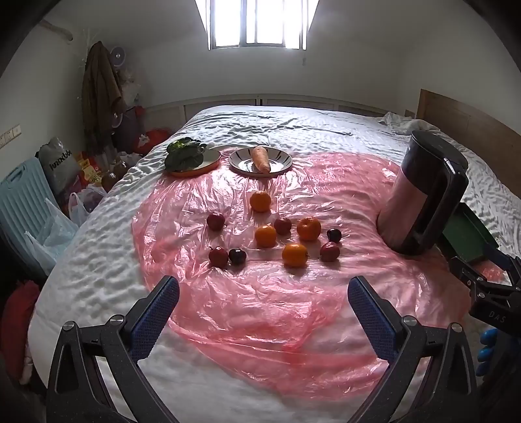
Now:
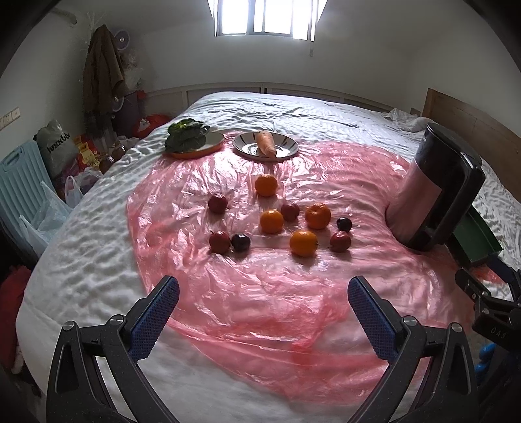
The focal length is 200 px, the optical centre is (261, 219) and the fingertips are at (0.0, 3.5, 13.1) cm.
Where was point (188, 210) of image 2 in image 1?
[188, 228]
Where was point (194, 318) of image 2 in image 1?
[196, 324]
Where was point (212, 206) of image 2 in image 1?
[211, 223]
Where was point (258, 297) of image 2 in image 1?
[252, 305]
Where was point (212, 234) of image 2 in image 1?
[211, 249]
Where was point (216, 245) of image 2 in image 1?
[215, 260]
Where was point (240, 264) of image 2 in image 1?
[237, 276]
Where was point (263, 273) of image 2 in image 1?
[258, 283]
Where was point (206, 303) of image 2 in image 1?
[207, 311]
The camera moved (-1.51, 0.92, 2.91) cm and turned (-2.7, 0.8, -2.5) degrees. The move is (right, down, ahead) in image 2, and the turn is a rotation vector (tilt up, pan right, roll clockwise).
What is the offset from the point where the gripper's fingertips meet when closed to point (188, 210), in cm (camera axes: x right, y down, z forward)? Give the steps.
In image 1: (188, 228)
Lens distortion: small
Without the rotation = (188, 228) rotated by (2.7, -0.8, 2.5) degrees = (185, 215)
Disparity in y = 215 - 210 = 5 px, too small to triangulate
Depth by eye ≈ 33.4 cm
Right of the camera ≈ -12.9 cm
Down from the camera ≈ -1.6 cm
From the fingertips = (right, down, depth) - fingertips = (-12.9, -1.6, 33.4) - (0.0, 3.5, 13.1) = (-12.9, -5.1, 20.3) cm
Would the fingertips close on that exact spot? no
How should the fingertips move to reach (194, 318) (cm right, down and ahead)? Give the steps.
In image 1: (196, 324)
Lens distortion: too large to triangulate
Depth by eye ≈ 19.5 cm
Right of the camera ≈ -7.5 cm
Down from the camera ≈ 11.0 cm
From the fingertips = (right, down, depth) - fingertips = (-7.5, 11.0, 19.5) - (0.0, 3.5, 13.1) = (-7.5, 7.5, 6.4) cm
Would the fingertips close on that exact spot? no
